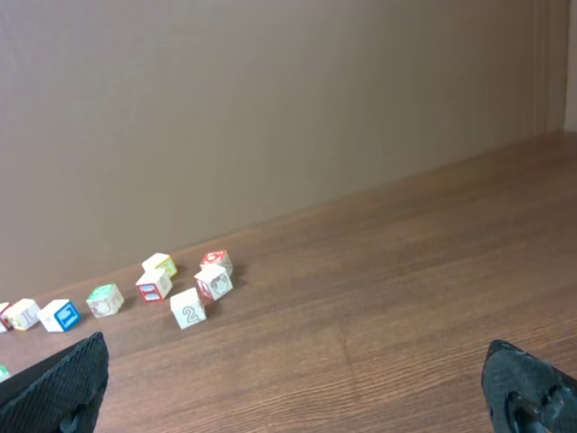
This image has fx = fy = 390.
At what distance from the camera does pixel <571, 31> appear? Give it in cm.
The camera is separated from pixel <571, 31> by 59.4 cm.
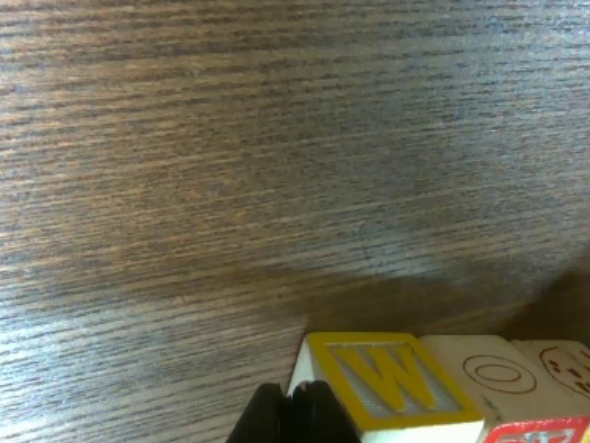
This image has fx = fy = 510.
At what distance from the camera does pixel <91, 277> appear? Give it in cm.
The camera is separated from pixel <91, 277> by 9.3 cm.
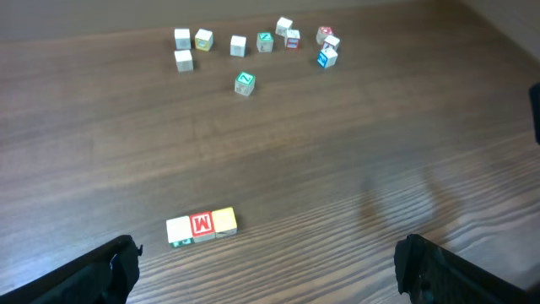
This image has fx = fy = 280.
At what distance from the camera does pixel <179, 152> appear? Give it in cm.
The camera is separated from pixel <179, 152> by 45.0 cm.
